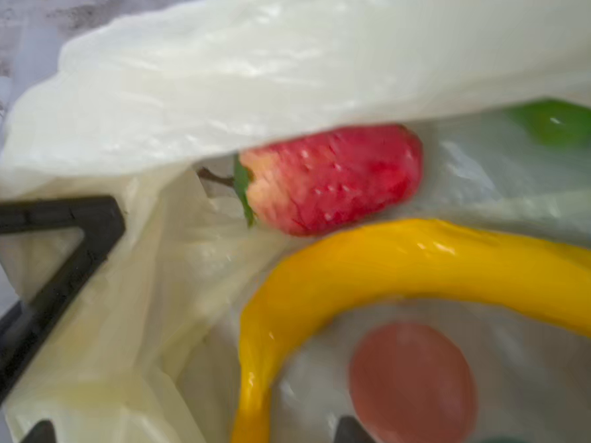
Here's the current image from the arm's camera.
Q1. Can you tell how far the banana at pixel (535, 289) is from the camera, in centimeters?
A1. 16.5 centimeters

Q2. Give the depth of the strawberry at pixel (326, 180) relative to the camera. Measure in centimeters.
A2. 18.1 centimeters

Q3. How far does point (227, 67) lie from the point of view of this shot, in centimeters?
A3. 11.4 centimeters

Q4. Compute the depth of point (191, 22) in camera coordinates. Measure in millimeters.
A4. 112 millimeters

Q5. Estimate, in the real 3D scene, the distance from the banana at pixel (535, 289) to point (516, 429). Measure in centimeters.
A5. 4.8 centimeters

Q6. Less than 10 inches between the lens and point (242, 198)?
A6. yes

